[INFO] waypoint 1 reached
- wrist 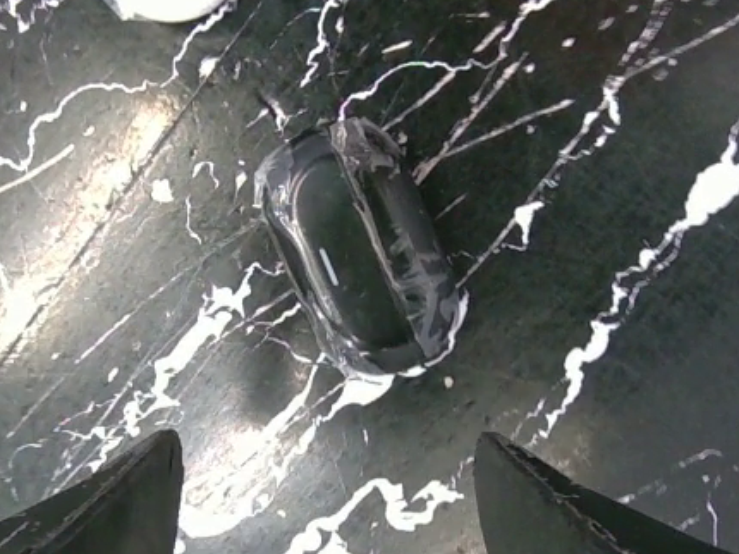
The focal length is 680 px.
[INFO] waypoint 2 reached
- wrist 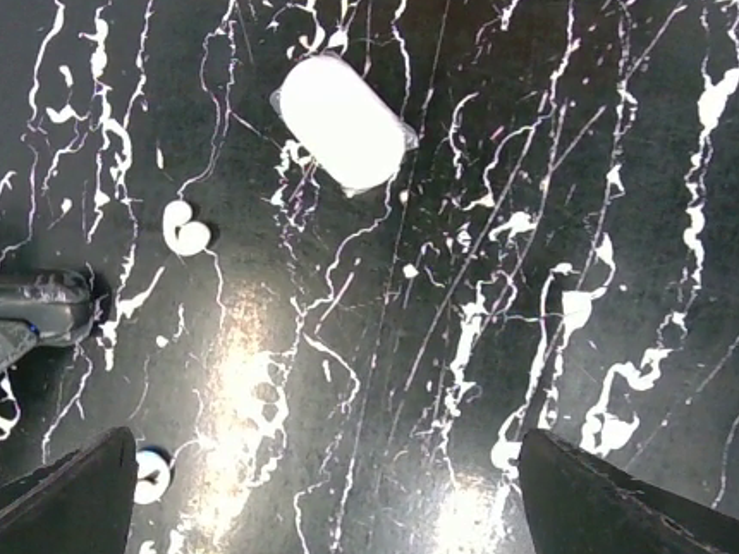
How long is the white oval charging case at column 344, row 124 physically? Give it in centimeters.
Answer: about 6.9 centimeters
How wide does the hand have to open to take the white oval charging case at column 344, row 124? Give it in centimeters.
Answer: about 4.0 centimeters
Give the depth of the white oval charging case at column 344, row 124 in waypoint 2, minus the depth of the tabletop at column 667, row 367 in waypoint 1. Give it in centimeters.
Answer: 11.8 centimeters
